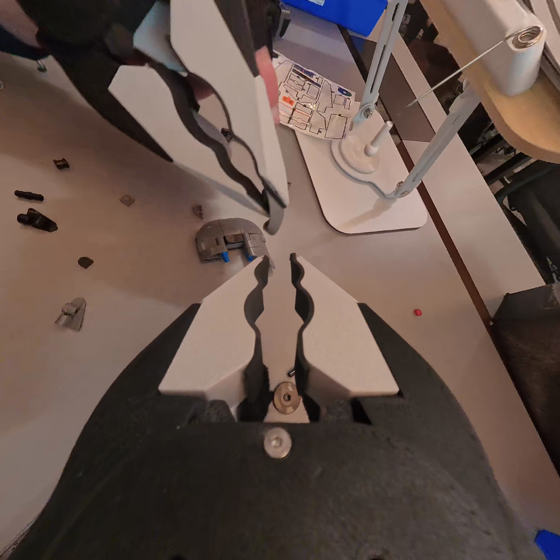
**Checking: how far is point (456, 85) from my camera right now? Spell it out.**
Sixty-nine inches

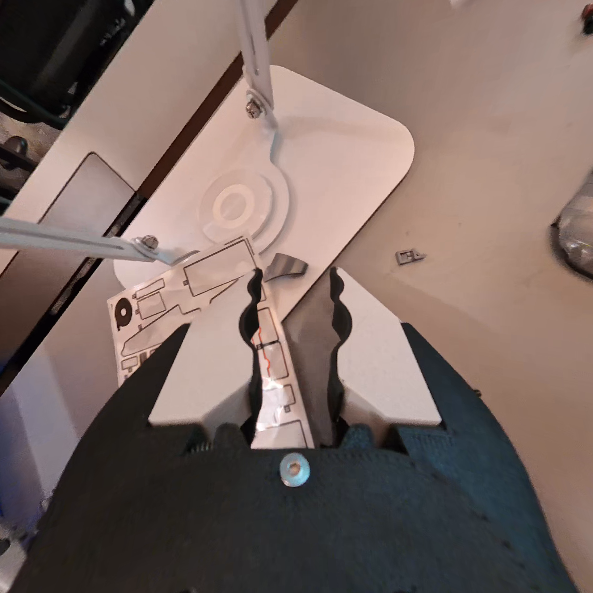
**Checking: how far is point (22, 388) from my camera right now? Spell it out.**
Nine inches

